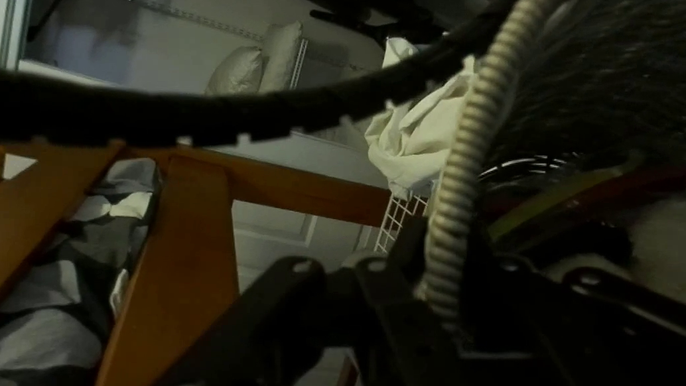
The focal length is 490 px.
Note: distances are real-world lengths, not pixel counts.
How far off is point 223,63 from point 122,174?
1.461 m

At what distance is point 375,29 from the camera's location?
231.1 cm

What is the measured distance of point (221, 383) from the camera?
8.5 centimetres

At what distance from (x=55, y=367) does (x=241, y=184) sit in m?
0.650

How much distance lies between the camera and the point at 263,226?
2172 mm

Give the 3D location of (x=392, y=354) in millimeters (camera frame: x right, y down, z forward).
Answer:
(9, 30, 89)

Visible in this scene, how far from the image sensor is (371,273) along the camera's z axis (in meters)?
0.121

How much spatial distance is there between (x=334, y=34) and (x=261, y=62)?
439 millimetres

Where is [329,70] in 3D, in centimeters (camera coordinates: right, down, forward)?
(-6.5, -58.4, 232.3)

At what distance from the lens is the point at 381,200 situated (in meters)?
1.093

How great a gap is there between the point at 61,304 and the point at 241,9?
1.875 metres

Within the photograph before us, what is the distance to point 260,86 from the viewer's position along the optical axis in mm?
2040

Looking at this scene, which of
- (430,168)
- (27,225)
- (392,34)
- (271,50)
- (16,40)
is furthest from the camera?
(392,34)

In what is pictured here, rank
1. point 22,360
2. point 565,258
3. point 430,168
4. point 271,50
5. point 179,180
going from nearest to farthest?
point 565,258, point 22,360, point 430,168, point 179,180, point 271,50

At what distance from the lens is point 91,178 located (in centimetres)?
65.5

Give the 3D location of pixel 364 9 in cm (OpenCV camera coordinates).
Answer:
(9.8, -83.5, 221.7)

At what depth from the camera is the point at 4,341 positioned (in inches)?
13.35

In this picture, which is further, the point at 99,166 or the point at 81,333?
the point at 99,166

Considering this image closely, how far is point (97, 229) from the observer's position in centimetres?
53.0

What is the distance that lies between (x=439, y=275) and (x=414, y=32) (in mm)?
2357

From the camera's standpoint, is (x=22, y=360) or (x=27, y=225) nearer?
(x=22, y=360)

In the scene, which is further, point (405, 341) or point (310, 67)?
point (310, 67)

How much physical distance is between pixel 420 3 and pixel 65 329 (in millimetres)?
2237
